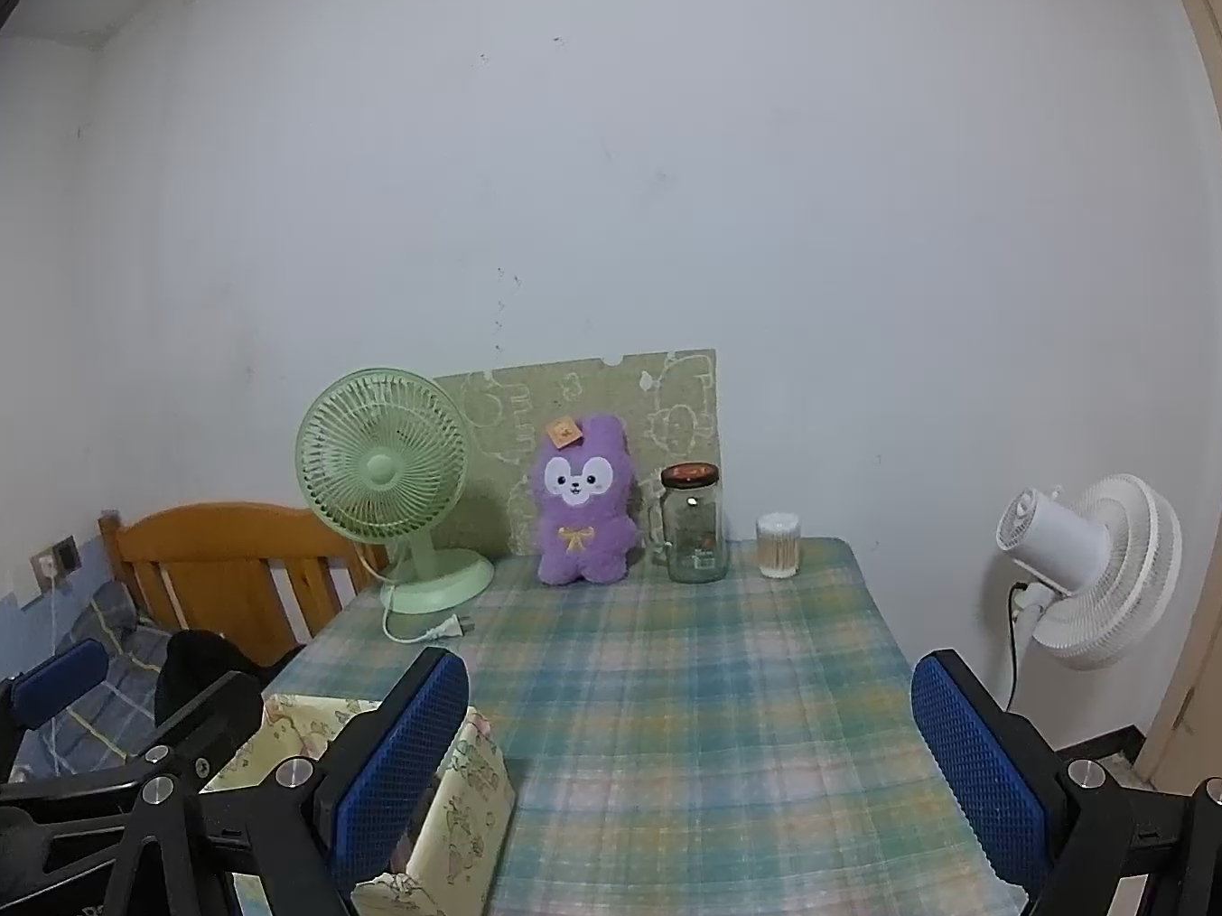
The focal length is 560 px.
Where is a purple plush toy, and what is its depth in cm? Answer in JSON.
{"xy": [584, 481], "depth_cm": 70.7}
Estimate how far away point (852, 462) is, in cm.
77.9
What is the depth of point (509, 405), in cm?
75.8
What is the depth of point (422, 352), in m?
0.728
